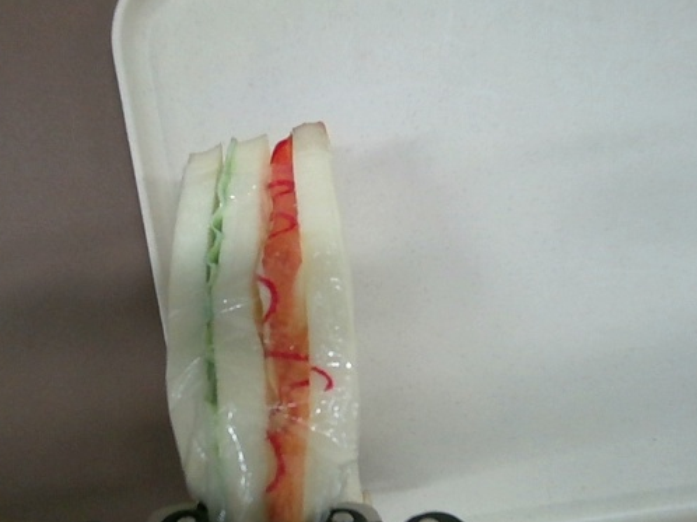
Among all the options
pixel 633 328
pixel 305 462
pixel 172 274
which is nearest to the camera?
pixel 305 462

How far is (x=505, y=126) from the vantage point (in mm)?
224

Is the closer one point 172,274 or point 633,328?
point 172,274

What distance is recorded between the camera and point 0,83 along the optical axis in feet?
0.703

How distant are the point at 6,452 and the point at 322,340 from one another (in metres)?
0.188

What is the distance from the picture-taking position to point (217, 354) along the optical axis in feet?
0.424

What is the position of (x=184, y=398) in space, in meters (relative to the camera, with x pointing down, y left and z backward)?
(0.033, 0.039, -0.128)

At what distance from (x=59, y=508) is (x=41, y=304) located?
0.306 ft

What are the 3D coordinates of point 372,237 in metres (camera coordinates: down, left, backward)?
(-0.010, -0.010, -0.227)

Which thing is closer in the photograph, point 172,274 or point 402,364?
point 172,274

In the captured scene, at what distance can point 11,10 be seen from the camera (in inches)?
8.32

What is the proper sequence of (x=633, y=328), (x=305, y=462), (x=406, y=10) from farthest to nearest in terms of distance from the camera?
(x=633, y=328) > (x=406, y=10) > (x=305, y=462)

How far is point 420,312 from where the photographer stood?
0.232 meters

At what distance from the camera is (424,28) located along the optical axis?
21.7 cm

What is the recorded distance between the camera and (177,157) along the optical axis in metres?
0.218

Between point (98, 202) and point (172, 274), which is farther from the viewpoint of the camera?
point (98, 202)

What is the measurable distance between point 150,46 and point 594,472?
263 mm

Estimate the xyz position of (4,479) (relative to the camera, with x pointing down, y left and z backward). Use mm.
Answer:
(97, 152, -235)

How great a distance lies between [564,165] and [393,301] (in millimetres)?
91

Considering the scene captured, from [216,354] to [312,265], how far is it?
0.108 feet

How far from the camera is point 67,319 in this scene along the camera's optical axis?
0.745ft

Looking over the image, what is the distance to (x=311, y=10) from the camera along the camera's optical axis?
21.5 centimetres

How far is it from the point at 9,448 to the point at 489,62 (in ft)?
0.860
